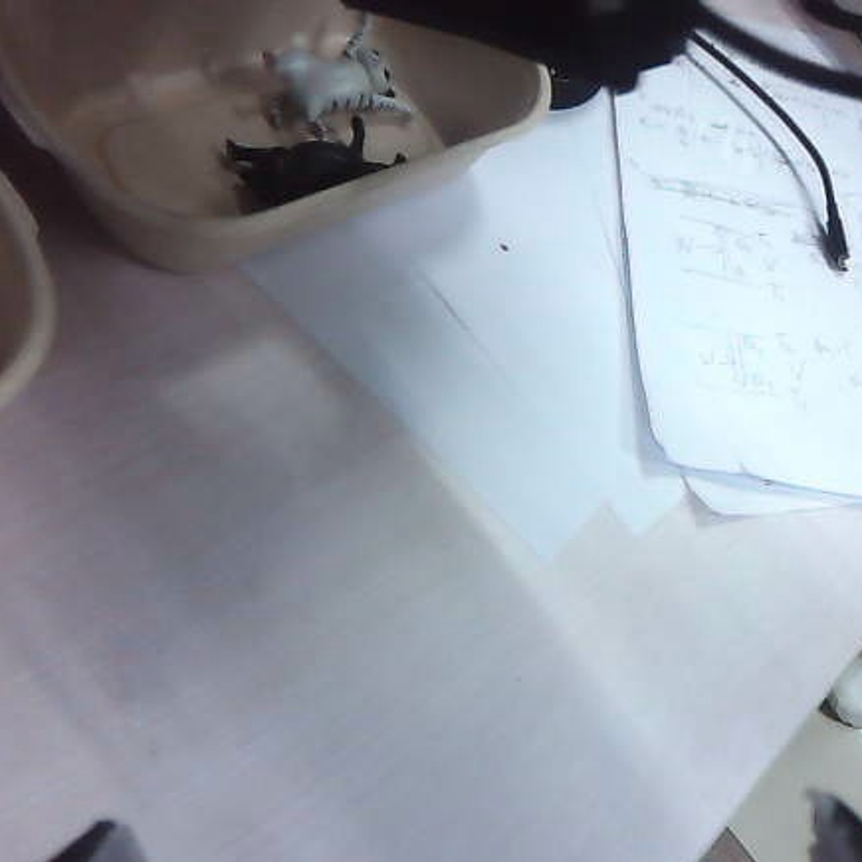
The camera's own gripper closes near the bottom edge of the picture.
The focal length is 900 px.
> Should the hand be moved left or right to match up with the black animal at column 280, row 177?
left
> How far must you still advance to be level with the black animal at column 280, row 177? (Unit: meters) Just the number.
0.275
